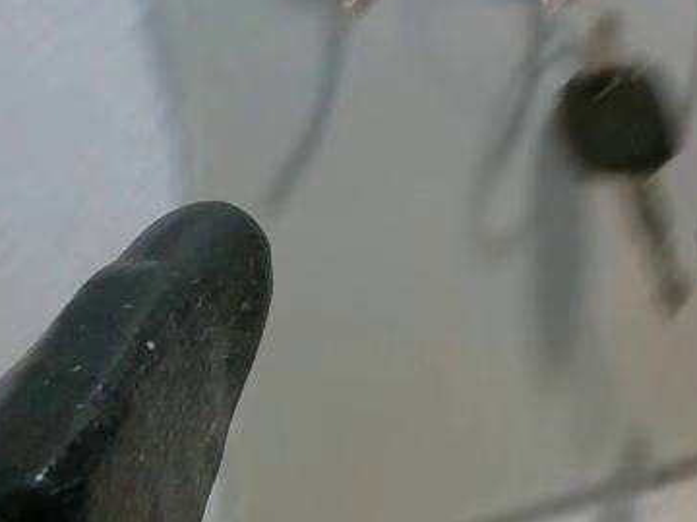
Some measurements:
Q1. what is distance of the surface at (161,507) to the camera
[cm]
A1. 7.6 centimeters

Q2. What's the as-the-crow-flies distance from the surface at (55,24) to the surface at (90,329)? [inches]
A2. 5.9 inches

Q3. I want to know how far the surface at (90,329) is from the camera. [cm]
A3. 7.1 centimeters

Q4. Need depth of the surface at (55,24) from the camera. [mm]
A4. 197 millimeters

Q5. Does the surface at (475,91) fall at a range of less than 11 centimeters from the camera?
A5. no

